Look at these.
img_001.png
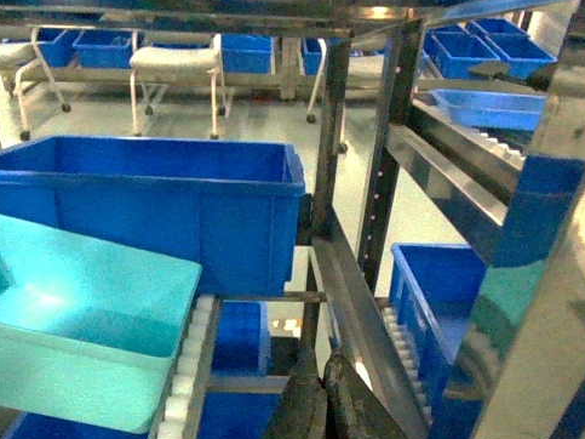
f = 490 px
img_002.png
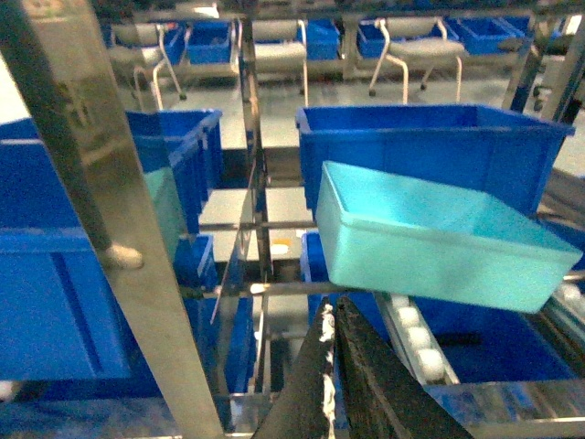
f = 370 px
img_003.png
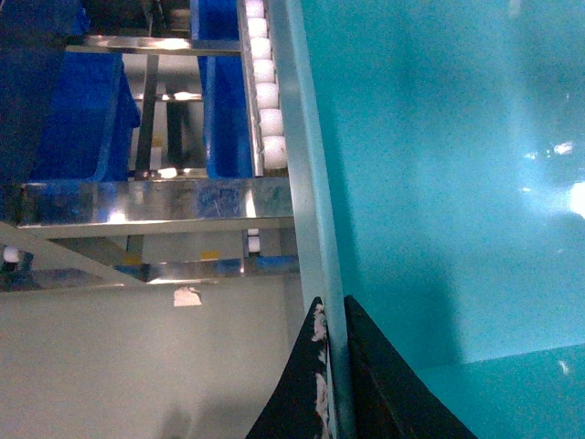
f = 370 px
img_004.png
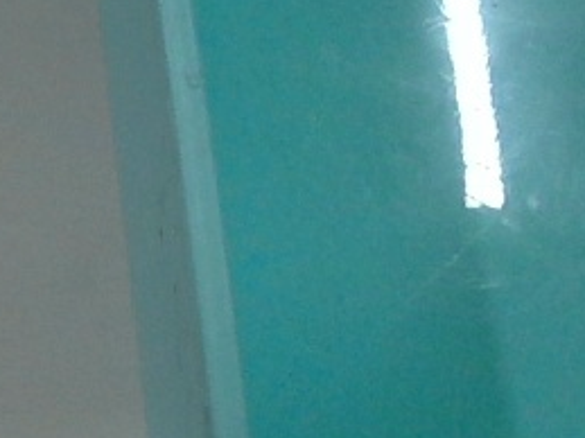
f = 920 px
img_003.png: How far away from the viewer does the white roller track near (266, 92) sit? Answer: Maybe 36.2 cm.
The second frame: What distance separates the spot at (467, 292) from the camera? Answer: It's 48.4 cm away.
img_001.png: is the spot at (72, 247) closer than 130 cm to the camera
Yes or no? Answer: yes
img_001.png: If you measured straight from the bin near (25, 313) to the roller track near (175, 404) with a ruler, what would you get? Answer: Somewhere around 28.6 cm.
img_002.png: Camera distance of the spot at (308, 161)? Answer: 66.6 cm.
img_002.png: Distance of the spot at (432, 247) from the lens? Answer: Roughly 45.0 cm.
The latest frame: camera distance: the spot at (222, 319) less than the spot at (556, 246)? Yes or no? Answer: yes
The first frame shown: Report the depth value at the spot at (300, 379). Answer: Somewhere near 8.5 cm.
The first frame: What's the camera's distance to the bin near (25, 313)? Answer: About 61.6 cm.
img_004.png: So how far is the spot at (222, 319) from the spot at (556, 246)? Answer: I get 14.0 cm.
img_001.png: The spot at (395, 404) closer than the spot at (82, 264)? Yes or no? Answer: yes
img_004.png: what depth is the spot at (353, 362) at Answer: About 19.3 cm from the camera.
